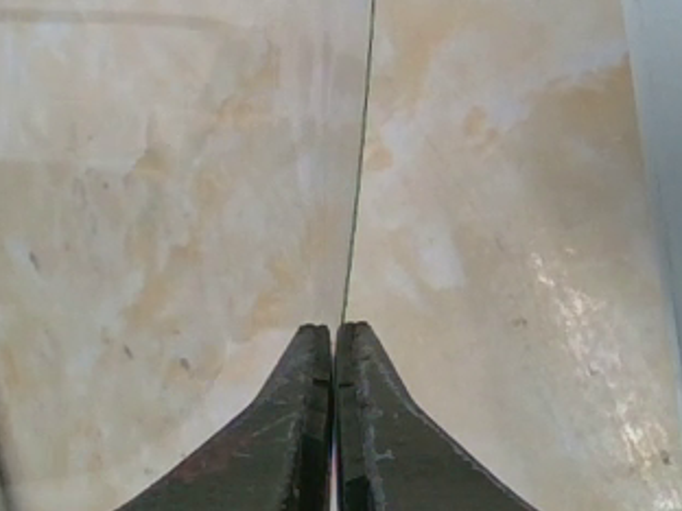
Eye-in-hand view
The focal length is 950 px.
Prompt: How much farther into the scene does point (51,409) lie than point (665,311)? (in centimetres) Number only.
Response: 18.2

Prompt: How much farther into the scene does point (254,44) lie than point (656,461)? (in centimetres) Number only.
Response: 4.8

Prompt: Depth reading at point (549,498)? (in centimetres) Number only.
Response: 19.6

